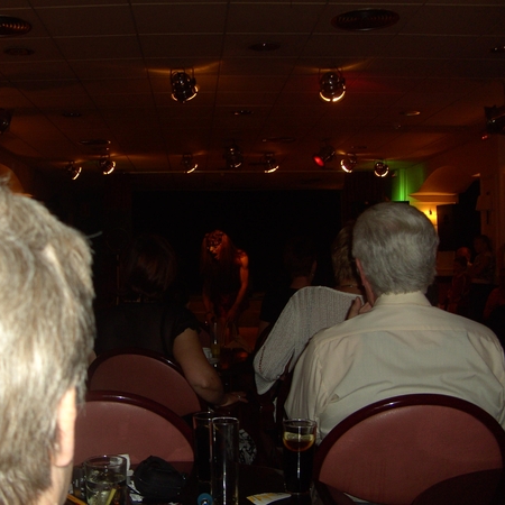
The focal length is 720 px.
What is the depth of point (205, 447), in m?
1.397
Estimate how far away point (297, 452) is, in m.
1.347
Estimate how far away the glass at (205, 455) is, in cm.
143.0
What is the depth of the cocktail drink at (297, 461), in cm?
138.0
